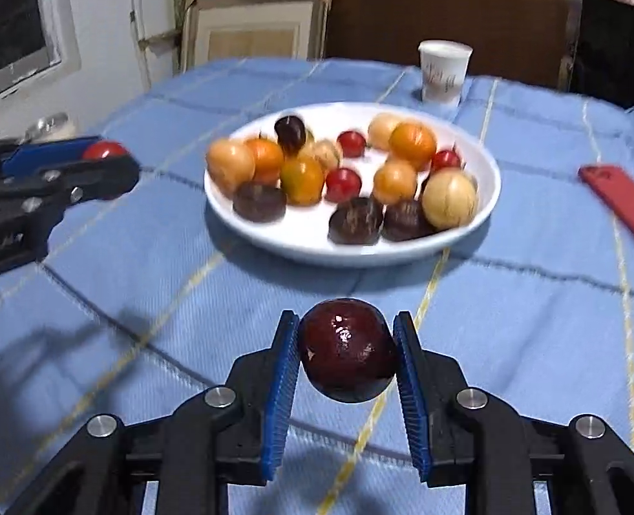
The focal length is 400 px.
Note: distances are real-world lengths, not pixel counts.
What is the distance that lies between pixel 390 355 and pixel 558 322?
0.19m

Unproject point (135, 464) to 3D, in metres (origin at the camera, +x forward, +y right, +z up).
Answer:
(0.069, -0.038, -0.044)

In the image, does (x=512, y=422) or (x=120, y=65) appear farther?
(x=120, y=65)

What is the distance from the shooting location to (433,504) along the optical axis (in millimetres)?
162

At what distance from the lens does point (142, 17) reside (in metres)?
1.27

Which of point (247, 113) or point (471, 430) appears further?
point (247, 113)

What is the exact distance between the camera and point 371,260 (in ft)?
0.84

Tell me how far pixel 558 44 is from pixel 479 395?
1347 mm

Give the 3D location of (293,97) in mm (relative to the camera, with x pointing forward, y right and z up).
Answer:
(549, -37, 233)

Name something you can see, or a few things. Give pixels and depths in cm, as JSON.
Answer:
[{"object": "plate", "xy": [294, 245], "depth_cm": 25.0}, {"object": "dark red plum", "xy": [346, 349], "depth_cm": 10.7}]

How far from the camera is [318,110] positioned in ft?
1.38

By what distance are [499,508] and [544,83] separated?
4.512 ft

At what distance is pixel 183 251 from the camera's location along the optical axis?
31.1 cm

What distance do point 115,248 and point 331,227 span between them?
191 mm

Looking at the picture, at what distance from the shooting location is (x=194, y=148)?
0.44 metres

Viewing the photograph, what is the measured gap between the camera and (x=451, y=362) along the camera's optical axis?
0.10 m

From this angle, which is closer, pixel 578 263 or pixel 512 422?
pixel 512 422

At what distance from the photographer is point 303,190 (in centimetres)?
31.8
